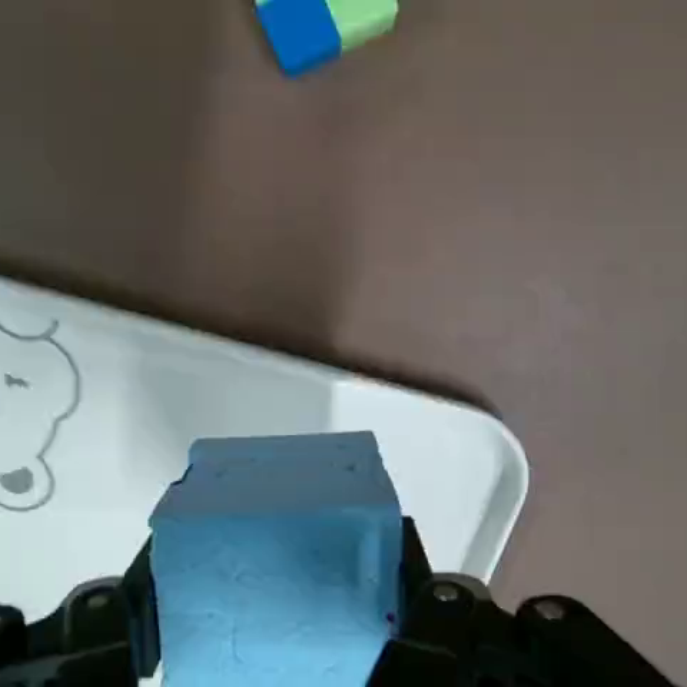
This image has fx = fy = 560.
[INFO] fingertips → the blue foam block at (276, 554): 0.039 meters.
